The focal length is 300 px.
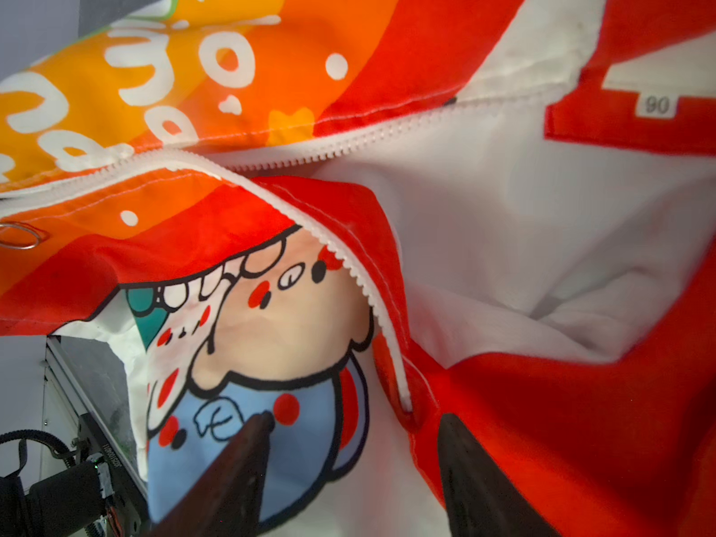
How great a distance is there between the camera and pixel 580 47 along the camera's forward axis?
0.081 m

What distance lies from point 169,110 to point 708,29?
0.548 feet

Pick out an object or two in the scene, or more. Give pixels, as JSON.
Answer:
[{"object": "white zipper", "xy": [364, 287]}]

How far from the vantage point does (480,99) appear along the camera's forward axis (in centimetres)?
9.4

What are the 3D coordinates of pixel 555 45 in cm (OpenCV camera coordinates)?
(5.5, -5.8, 8.3)

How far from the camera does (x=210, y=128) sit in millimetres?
120

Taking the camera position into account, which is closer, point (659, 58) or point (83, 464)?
point (659, 58)

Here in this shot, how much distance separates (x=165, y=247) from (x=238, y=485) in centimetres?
13.1

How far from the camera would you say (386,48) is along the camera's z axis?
3.97 inches

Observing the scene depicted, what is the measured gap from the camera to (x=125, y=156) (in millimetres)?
126

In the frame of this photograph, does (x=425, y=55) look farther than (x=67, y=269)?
No

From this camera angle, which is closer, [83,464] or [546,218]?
[546,218]

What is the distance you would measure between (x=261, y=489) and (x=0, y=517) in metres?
0.386

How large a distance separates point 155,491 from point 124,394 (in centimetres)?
33.1

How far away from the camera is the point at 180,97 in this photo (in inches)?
4.49

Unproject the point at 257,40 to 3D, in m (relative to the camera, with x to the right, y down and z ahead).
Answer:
(-0.036, -0.076, 0.104)

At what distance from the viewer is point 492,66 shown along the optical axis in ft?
0.296

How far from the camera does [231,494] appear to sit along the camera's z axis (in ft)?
0.236
